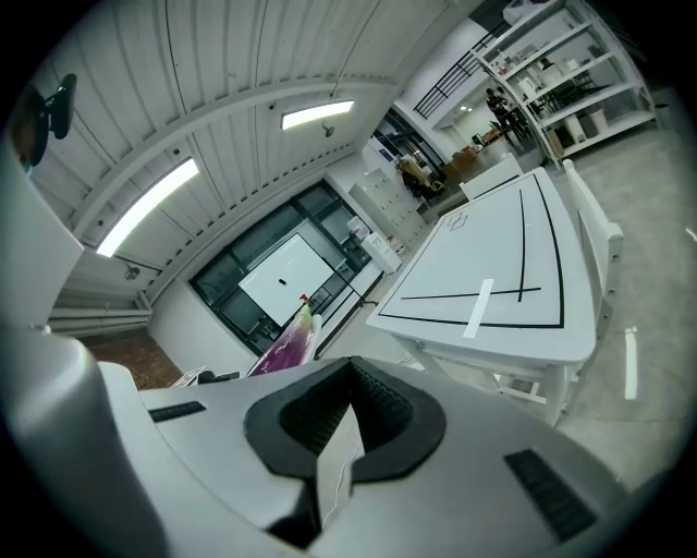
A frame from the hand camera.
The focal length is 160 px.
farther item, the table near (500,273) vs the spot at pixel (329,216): spot at pixel (329,216)
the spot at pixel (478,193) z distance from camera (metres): 0.7
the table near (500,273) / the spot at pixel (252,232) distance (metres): 3.2
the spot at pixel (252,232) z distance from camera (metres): 2.5
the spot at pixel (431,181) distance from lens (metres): 3.4
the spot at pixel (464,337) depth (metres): 0.2
